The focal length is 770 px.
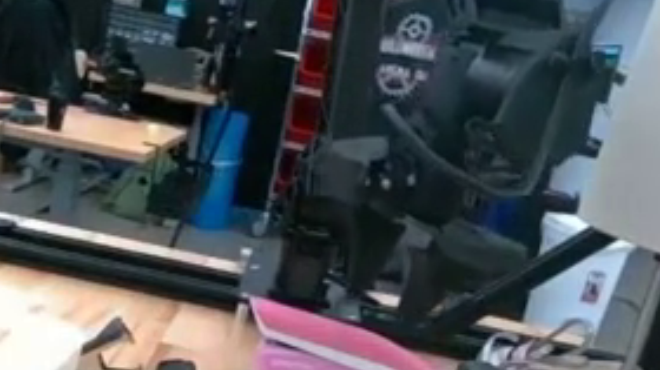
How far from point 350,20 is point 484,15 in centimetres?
22.5

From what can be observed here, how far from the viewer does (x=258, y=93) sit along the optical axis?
15.956 ft

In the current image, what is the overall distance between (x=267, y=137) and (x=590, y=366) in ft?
13.91

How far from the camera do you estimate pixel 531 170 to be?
493 millimetres

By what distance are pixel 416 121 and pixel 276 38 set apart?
4424mm

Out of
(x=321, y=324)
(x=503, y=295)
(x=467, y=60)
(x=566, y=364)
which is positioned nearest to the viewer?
(x=467, y=60)

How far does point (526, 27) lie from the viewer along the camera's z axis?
0.53 metres

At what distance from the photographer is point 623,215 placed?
0.63m

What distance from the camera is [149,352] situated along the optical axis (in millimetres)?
617

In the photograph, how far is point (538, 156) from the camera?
0.49 meters

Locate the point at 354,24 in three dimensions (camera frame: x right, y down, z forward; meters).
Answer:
(0.021, -0.146, 0.729)

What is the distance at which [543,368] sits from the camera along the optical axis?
0.69 metres

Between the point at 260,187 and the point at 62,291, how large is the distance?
417.4cm

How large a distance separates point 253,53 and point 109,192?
1.77 meters

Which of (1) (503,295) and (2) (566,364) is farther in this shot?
(1) (503,295)

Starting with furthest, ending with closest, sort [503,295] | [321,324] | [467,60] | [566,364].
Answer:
1. [503,295]
2. [566,364]
3. [321,324]
4. [467,60]

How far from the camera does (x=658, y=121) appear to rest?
0.62 metres

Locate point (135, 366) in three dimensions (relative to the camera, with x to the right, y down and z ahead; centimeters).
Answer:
(-15.5, 14.4, 58.6)

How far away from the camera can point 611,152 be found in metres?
0.66

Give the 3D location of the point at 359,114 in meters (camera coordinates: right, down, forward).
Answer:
(0.026, -0.064, 0.731)

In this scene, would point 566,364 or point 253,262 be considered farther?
point 253,262

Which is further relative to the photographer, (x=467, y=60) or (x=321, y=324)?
(x=321, y=324)

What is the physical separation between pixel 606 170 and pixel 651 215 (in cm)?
5.9
